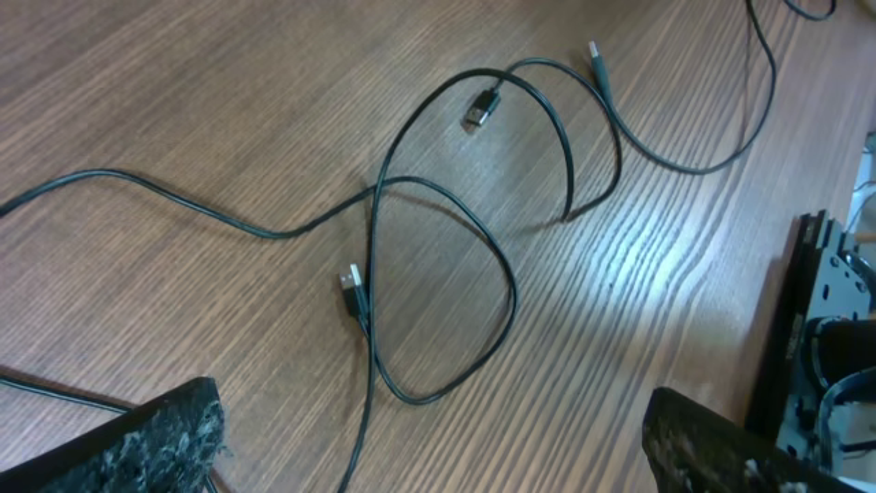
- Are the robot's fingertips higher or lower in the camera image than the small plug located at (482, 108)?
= lower
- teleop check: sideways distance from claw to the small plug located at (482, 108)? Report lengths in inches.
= right by 1.2
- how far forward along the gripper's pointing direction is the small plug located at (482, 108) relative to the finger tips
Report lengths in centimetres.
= 25.9
